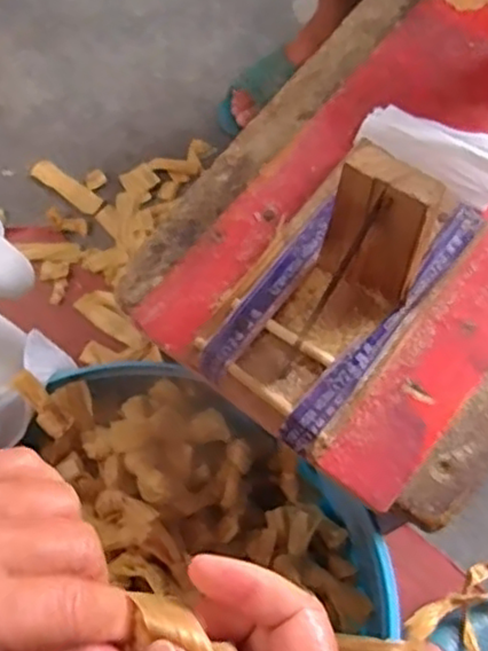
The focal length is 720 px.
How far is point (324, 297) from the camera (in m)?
0.30
